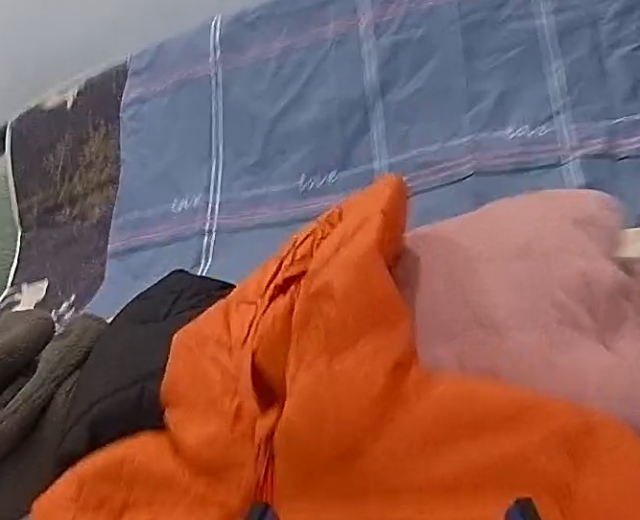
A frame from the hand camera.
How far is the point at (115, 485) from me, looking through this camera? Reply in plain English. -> The distance from the camera to the point at (115, 485) is 13.8 inches.
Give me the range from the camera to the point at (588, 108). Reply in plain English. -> Relative to the camera, the point at (588, 108) sits at a depth of 33.3 inches.
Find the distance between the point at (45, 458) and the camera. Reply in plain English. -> The camera sees the point at (45, 458) at a depth of 17.1 inches.
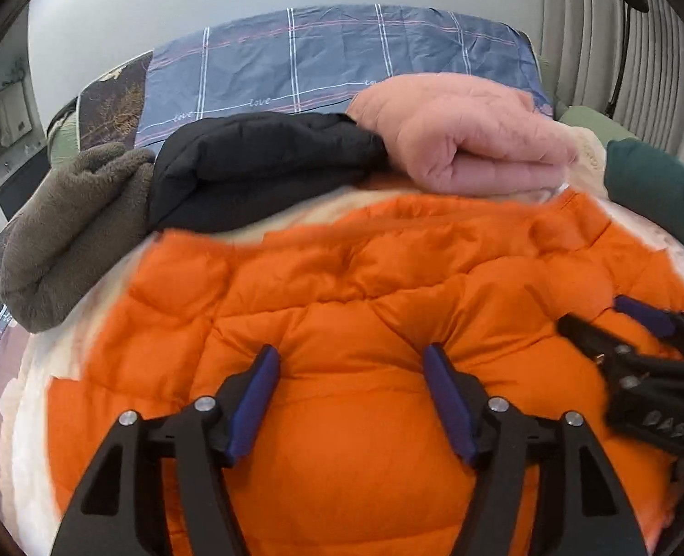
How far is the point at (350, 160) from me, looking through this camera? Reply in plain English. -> The distance from the camera to the point at (350, 160) is 10.2 inches.
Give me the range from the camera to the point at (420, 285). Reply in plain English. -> Relative to the camera, the point at (420, 285) sits at a depth of 4.6 inches.
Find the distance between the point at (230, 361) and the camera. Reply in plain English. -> The camera sees the point at (230, 361) at a depth of 4.1 inches.
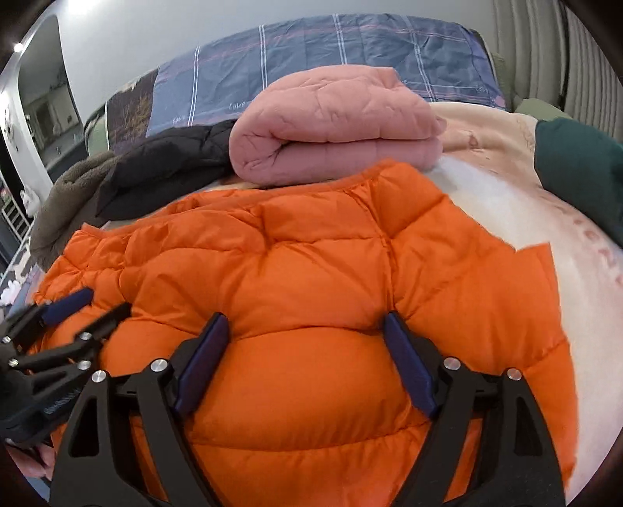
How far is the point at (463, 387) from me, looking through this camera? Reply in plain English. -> The distance from the camera to the point at (463, 387) is 2.1 inches.
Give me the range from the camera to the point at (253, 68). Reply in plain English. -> Relative to the camera, the point at (253, 68) sits at a depth of 28.2 inches.
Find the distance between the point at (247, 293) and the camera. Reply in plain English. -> The camera sees the point at (247, 293) at a depth of 4.0 inches.
